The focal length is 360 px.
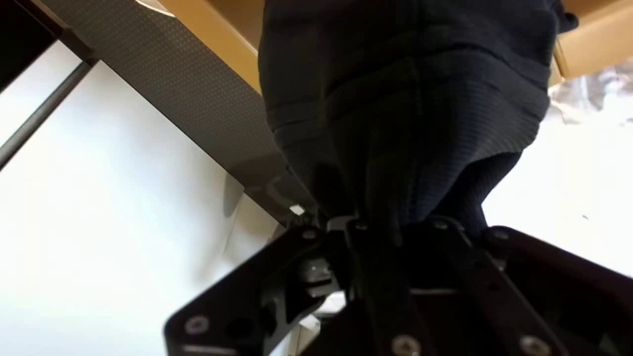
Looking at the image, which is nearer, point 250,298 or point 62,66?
point 250,298

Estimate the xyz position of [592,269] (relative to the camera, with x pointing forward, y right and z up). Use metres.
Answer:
(0.104, 0.078, -0.026)

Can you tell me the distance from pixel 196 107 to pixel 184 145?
299mm

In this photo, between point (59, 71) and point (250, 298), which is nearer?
point (250, 298)

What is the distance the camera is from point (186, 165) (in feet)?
7.084

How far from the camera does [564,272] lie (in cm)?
10.3

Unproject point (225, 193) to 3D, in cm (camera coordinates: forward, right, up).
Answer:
(240.4, -61.6, -9.5)

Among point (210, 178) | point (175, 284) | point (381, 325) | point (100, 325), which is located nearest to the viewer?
point (381, 325)

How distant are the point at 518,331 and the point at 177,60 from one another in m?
1.926

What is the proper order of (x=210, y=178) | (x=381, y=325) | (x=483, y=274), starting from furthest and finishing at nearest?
(x=210, y=178), (x=483, y=274), (x=381, y=325)

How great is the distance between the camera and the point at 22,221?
1.428 meters

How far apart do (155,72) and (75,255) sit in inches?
36.98

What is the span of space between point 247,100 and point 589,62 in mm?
1509

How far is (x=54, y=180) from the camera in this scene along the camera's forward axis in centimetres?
154.7

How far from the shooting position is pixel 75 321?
1510 millimetres

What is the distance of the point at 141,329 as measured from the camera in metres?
1.721

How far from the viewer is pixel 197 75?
1.815m

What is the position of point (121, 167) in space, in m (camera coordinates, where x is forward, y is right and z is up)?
(1.805, -0.978, 0.059)

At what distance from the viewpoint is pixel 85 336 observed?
152.6 centimetres

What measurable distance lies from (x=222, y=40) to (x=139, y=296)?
1.381 m

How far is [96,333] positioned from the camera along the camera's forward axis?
1565mm

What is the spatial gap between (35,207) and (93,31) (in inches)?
33.26

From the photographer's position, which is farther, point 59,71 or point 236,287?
point 59,71
